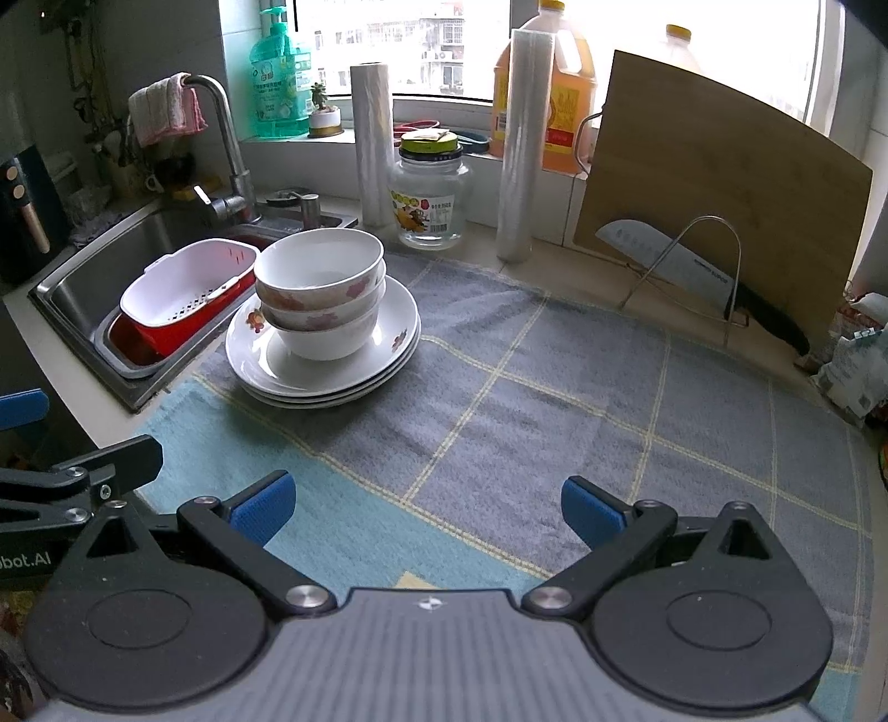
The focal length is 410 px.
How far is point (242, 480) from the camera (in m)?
0.300
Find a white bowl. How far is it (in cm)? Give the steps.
Position in the image: (340, 342)
Opposite edges: (283, 342), (376, 324)
Size in pixels = sqrt((376 - 283)^2 + (342 - 324)^2) = 95 px
Real size ≈ 8.1 cm
Distance from the camera = focal length * real size / size in pixels = 410 * 8.1 / 95 = 35.0 cm
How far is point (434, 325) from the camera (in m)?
0.423
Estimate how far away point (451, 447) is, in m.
0.330
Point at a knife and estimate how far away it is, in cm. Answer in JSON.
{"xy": [636, 239], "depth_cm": 40.7}
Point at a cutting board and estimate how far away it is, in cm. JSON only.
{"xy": [686, 146], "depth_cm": 33.7}
